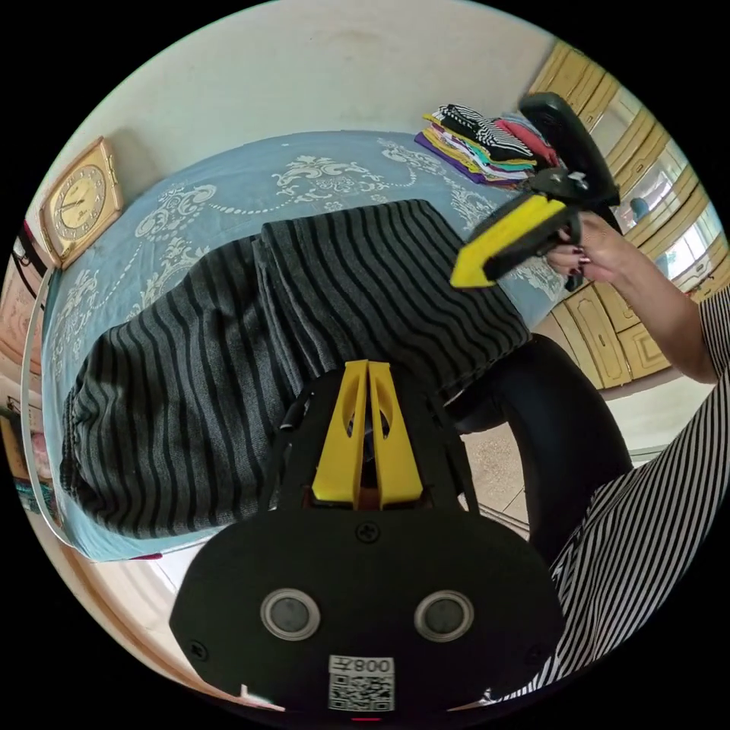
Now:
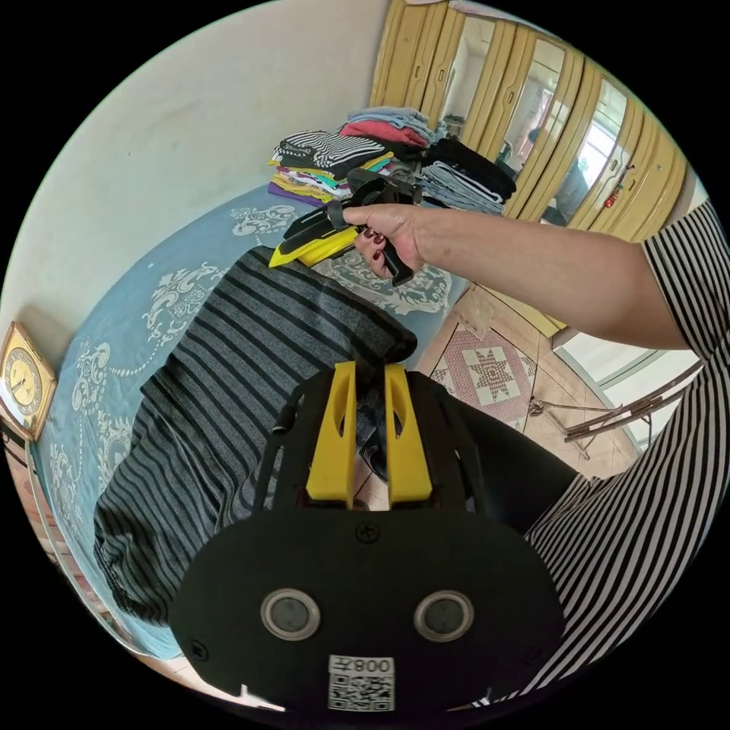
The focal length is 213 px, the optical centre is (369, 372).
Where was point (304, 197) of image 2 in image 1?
[450, 158]
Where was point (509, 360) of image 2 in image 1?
hidden
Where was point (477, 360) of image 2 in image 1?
hidden
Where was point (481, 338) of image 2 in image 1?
hidden
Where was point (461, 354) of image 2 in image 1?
hidden
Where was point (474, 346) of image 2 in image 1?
hidden
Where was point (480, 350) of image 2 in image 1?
hidden
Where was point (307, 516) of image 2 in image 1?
on the gripper
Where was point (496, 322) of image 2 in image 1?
hidden
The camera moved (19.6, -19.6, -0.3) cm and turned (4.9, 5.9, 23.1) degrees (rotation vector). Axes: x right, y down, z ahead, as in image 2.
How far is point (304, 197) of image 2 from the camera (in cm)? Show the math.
Same point in image 1: (450, 158)
Lens distortion: too large to triangulate
Depth by eye ≈ 73.4 cm
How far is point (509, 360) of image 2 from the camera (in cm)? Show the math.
Same point in image 1: hidden, so can't triangulate
Depth by eye ≈ 136.6 cm
